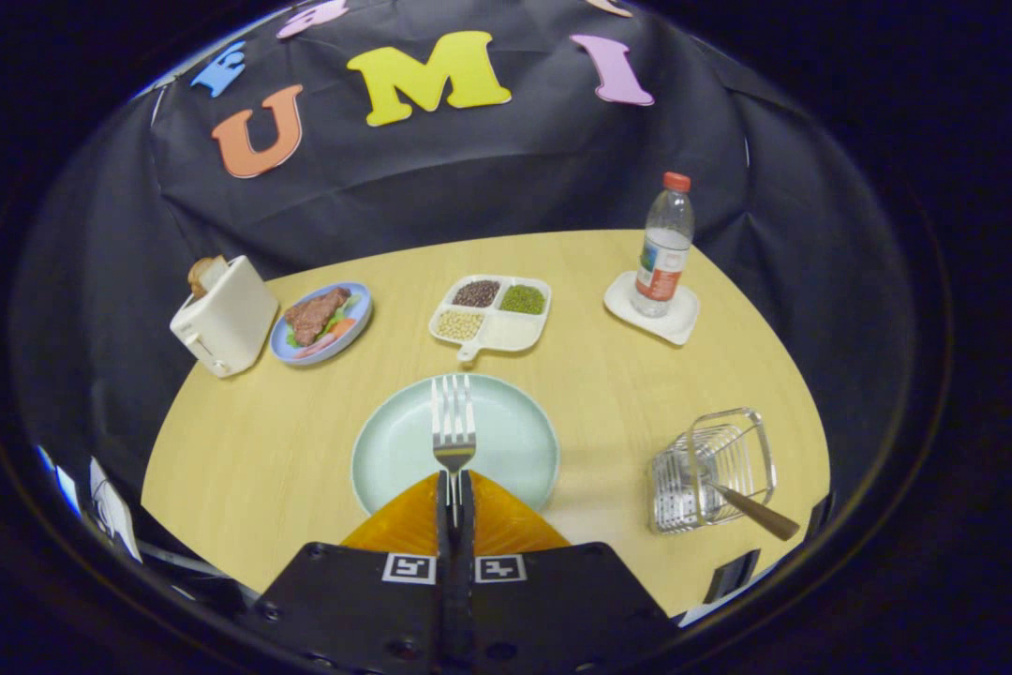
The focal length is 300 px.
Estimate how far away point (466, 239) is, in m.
0.785
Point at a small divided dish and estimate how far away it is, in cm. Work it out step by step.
Pixel: (505, 331)
Edges: (431, 318), (546, 318)
Size in pixels = 546 - 431 = 115 px
Real size ≈ 16.5 cm
Depth = focal length · real size / size in pixels = 300 · 16.5 / 115 = 43.0 cm
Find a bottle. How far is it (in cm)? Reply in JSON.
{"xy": [671, 217], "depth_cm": 25.6}
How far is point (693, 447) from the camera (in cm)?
14.9
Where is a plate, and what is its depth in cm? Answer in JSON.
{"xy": [517, 456], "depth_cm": 26.5}
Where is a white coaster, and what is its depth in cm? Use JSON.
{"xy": [671, 326], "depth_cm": 34.7}
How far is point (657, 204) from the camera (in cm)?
26.2
